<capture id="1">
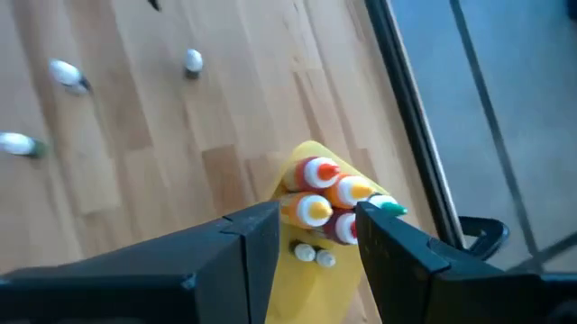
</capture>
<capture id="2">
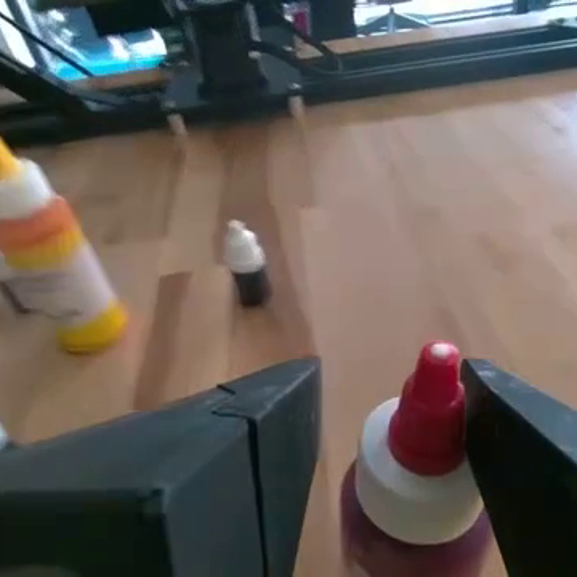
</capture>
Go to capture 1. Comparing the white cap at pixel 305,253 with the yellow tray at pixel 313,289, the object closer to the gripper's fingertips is the white cap.
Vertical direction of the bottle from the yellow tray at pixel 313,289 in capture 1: up
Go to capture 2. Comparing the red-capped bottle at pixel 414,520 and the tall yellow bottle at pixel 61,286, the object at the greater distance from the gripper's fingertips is the tall yellow bottle.
